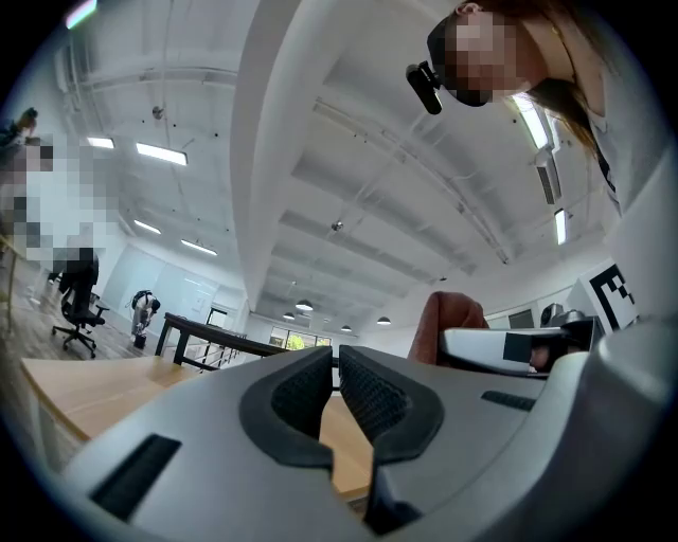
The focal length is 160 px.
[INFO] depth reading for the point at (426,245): 11.7 ft
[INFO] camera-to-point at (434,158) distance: 6.3 ft
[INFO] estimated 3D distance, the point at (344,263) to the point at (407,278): 7.5 ft
